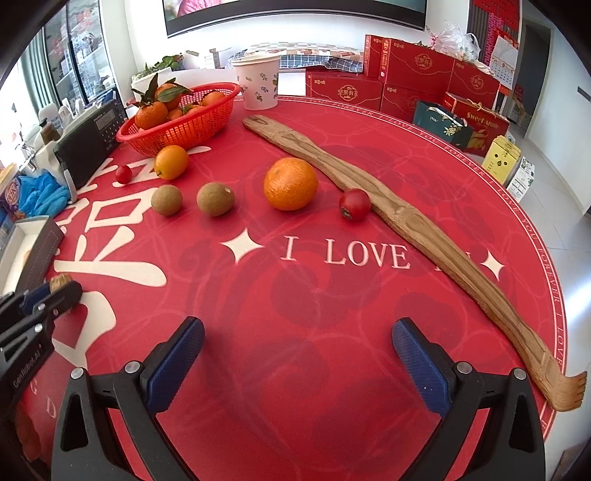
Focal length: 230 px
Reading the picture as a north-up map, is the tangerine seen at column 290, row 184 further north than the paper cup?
No.

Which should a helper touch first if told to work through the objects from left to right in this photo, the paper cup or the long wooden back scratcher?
The paper cup.

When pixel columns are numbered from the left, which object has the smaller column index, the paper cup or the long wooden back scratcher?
The paper cup.

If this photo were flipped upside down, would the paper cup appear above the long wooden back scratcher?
No.

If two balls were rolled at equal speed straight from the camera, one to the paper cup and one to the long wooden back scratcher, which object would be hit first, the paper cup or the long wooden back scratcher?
The long wooden back scratcher.

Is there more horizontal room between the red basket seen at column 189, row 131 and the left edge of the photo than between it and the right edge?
No.

